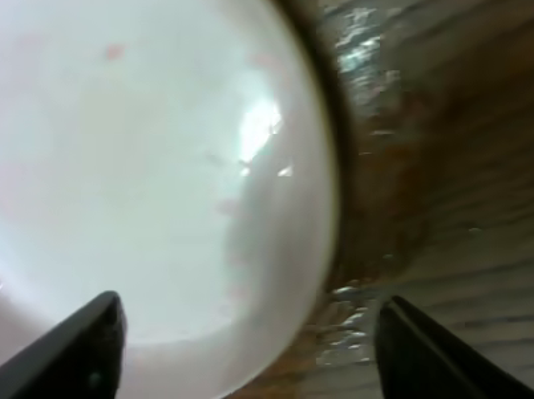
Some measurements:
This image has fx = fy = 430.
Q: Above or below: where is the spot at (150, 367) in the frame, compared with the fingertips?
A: below
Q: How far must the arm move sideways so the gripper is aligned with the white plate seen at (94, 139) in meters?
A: left 0.057
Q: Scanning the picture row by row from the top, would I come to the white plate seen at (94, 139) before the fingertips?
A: yes
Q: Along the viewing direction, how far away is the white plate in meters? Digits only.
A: 0.160
